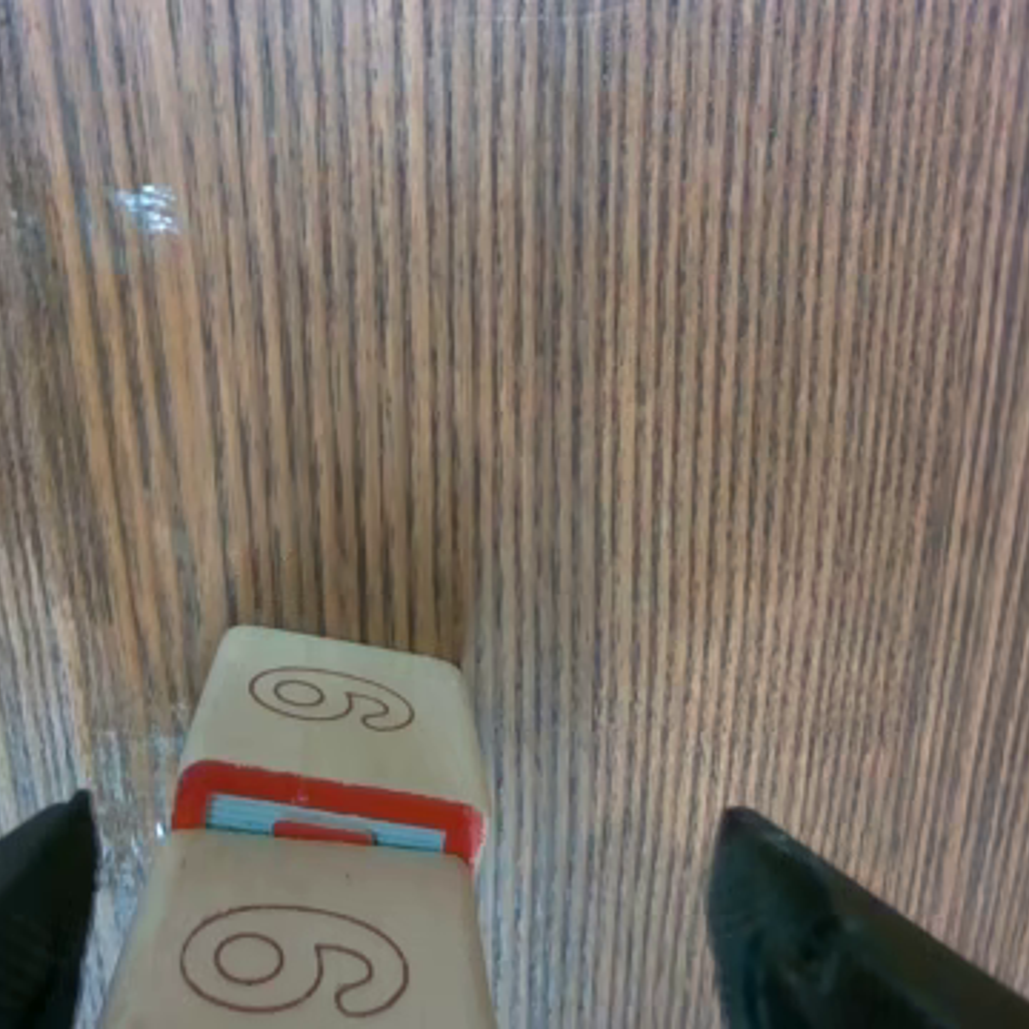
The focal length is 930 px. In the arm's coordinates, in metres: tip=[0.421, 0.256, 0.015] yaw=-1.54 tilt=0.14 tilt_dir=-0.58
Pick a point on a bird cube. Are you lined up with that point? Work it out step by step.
Bird cube: pixel (332, 753)
Spot straight below the gripper: (387, 729)
Gap right in the image ≈ -0.007 m
Gap up in the image ≈ 0.012 m (measured parallel to the ground, though from here the point appears below the landing spot)
Image right, in the arm's axes = (cos(yaw), sin(yaw)) = (cos(-1.54), sin(-1.54)) = (0.031, -1.000)
Image up, in the arm's axes = (-sin(yaw), cos(yaw)) = (1.000, 0.031)
Move = gap right × image right + gap up × image up = -0.007 × (0.031, -1.000) + 0.012 × (1.000, 0.031) = (0.012, 0.007) m
New position = tip + move = (0.421, 0.256) + (0.012, 0.007) = (0.433, 0.263) m
Length of the move = √(0.012² + 0.007²) = 0.014 m
Lined up (within 0.02 m)? 0.014 < 0.02, so yes
